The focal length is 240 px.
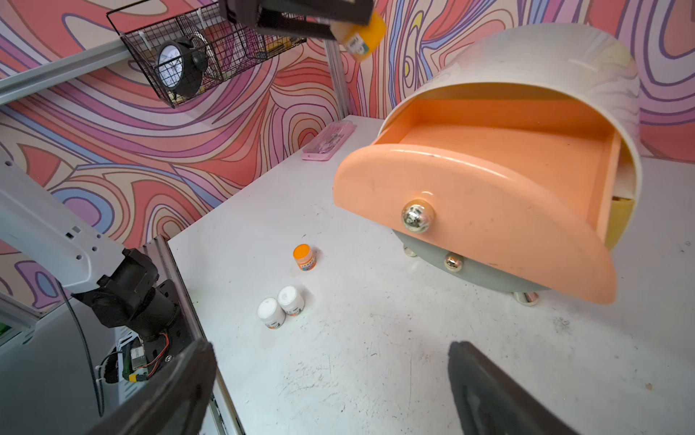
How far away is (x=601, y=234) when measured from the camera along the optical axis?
0.135 meters

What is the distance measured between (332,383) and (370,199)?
9.05 inches

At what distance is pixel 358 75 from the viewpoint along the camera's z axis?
82.2 centimetres

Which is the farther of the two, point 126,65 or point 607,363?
point 126,65

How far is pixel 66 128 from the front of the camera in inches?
19.21

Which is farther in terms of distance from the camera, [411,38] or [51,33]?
[411,38]

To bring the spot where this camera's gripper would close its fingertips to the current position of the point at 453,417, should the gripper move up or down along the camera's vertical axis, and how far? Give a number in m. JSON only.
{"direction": "down", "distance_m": 0.144}

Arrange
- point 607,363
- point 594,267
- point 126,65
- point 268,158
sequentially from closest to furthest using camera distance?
1. point 594,267
2. point 607,363
3. point 126,65
4. point 268,158

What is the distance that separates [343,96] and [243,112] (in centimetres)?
38.1

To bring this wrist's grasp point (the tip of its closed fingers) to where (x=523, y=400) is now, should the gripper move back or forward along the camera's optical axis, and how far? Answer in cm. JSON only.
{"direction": "back", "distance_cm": 3.2}

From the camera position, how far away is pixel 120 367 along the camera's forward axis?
39.9 cm

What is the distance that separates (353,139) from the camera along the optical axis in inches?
30.00

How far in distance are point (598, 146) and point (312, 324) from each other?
1.199 ft

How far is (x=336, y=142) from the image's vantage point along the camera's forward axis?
74.8 cm

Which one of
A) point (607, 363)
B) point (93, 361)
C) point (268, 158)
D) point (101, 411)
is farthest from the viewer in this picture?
point (268, 158)

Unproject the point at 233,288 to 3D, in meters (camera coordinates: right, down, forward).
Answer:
(-0.192, 0.126, 0.458)

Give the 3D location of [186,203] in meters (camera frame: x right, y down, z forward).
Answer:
(-0.416, -0.035, 0.680)

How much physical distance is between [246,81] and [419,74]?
482 mm

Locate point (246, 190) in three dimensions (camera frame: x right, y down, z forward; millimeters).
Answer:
(-259, -70, 708)

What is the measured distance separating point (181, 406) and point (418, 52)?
0.779m

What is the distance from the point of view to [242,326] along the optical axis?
15.61 inches

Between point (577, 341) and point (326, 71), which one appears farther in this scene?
point (326, 71)

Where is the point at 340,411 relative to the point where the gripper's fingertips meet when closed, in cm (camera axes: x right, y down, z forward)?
(0.5, 16.0, 18.7)

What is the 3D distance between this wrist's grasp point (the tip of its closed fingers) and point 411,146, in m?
0.128

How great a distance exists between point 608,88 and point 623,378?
261 millimetres

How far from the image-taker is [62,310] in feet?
1.796

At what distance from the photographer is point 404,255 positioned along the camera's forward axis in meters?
0.410
